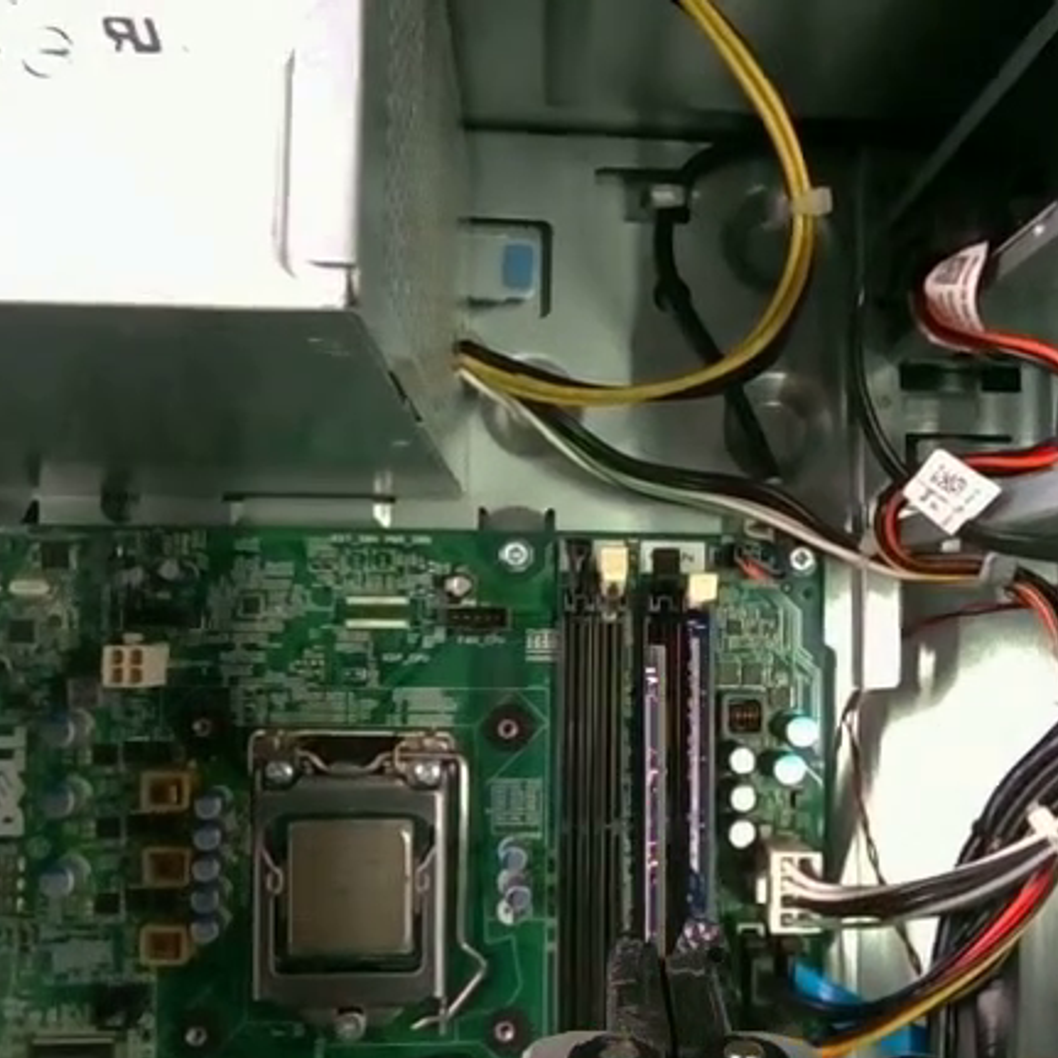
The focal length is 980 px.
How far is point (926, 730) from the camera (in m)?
0.266
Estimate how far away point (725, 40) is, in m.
0.178
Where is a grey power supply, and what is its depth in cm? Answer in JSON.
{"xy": [69, 173], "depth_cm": 10.2}
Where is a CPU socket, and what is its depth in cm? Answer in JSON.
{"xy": [349, 887], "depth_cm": 23.4}
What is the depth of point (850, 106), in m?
0.240
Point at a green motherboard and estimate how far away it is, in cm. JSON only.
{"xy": [119, 639], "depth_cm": 23.8}
